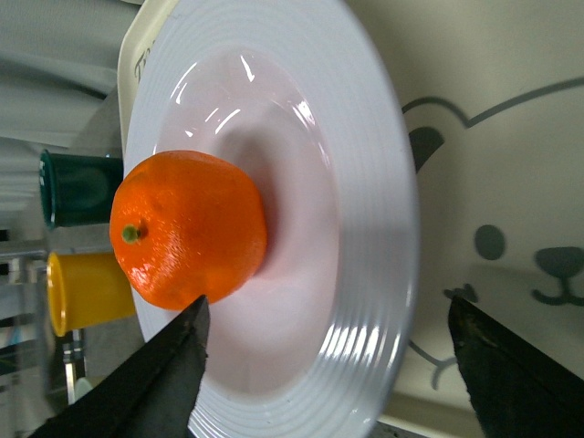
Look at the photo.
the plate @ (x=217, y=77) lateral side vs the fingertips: Left
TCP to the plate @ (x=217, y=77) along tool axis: 0.12 m
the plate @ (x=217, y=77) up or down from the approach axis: Up
